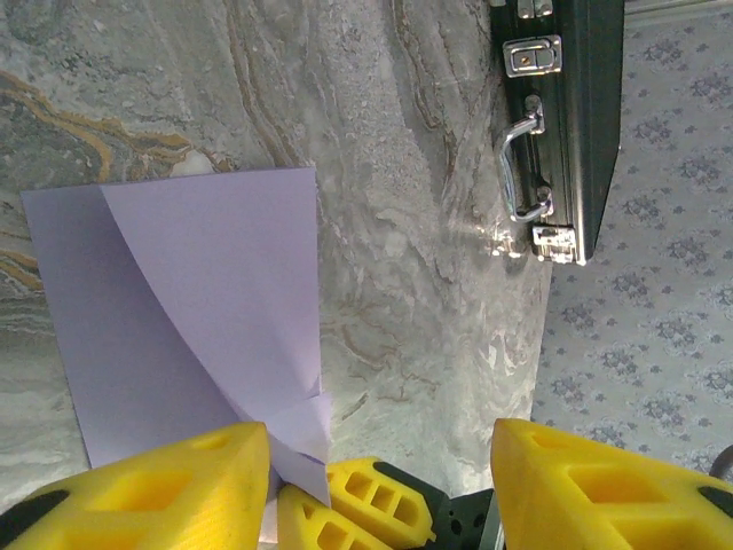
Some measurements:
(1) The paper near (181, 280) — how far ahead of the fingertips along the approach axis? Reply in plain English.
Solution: Around 2.4 inches to go.
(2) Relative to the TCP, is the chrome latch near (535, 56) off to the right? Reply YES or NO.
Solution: YES
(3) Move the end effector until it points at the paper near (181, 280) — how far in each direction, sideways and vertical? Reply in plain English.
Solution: Slide 2.5 inches to the left and 0.3 inches up.
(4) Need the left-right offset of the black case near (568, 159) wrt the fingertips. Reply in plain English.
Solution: 6.5 inches to the right, roughly.
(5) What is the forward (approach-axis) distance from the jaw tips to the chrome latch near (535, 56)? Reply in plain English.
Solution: Still 11.5 inches.
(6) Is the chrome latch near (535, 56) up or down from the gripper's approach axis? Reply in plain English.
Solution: In the end effector's frame, pointing straight at the chrome latch near (535, 56) requires the gripper to move up.
